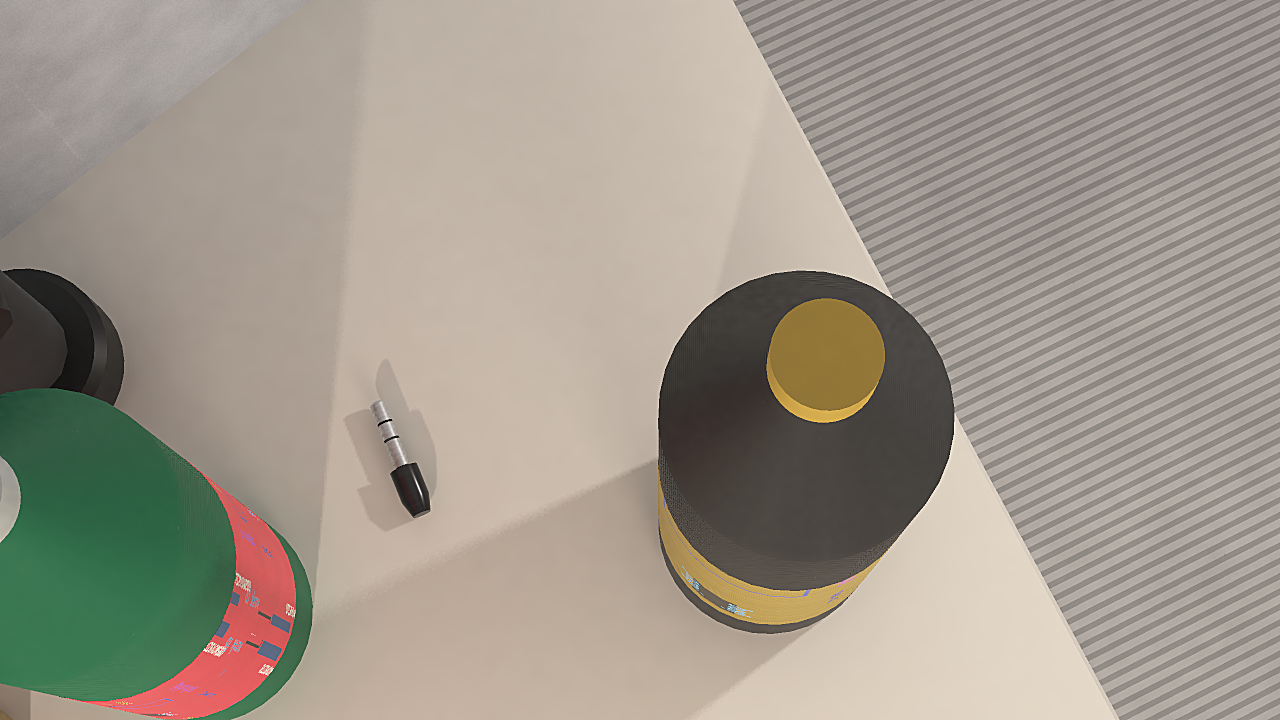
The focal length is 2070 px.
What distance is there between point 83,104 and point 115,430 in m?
0.263

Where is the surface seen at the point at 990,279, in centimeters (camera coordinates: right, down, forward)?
(28.7, -6.6, 169.1)

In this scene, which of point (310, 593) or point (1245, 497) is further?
point (1245, 497)

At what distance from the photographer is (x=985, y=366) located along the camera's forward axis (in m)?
1.675

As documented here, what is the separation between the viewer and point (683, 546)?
0.707m

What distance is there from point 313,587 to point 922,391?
1.100 ft

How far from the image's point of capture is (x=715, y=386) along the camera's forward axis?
0.584m

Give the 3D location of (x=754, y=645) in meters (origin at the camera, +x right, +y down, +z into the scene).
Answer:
(0.046, 0.115, 0.829)

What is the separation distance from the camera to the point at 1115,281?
1.689 metres

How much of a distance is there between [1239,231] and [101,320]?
1.125 m

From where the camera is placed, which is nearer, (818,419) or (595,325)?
(818,419)

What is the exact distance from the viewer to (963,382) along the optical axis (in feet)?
5.485

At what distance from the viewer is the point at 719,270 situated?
864mm

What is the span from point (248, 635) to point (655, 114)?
0.292m

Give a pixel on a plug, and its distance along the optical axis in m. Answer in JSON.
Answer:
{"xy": [404, 469], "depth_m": 0.834}

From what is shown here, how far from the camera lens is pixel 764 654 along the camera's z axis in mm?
828

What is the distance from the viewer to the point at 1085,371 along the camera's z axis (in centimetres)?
167.3
